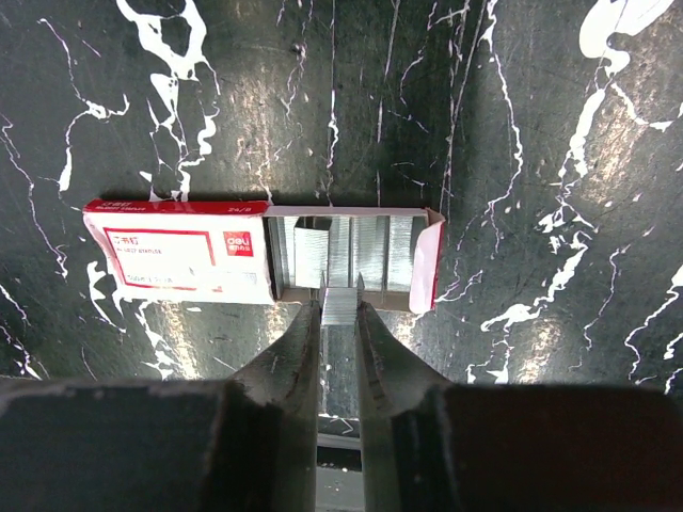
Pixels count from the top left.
### whats closer to the camera the spot at x=107, y=114 or the spot at x=370, y=371
Options: the spot at x=370, y=371 | the spot at x=107, y=114
the spot at x=370, y=371

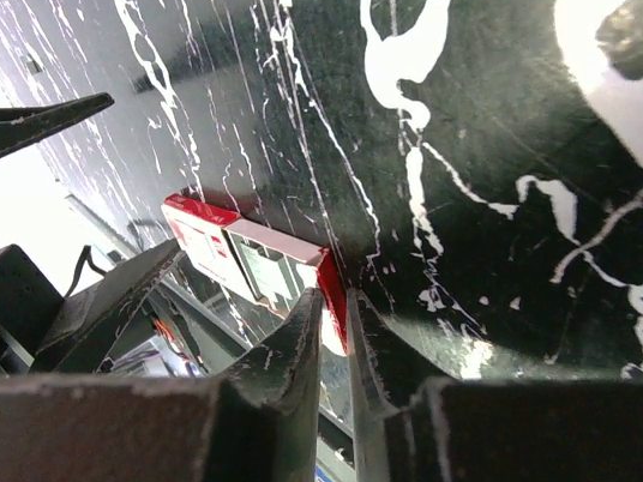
### whats closer to the camera the spot at x=108, y=379 or the spot at x=574, y=122
Options: the spot at x=574, y=122 | the spot at x=108, y=379
the spot at x=108, y=379

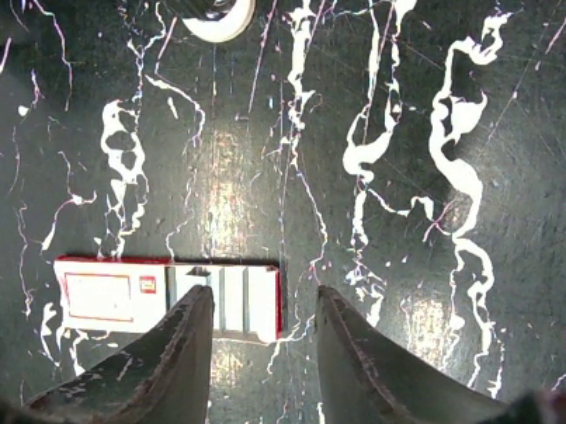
### whats closer to the camera the spot at x=150, y=228 or the spot at x=551, y=318
Options: the spot at x=551, y=318 | the spot at x=150, y=228
the spot at x=551, y=318

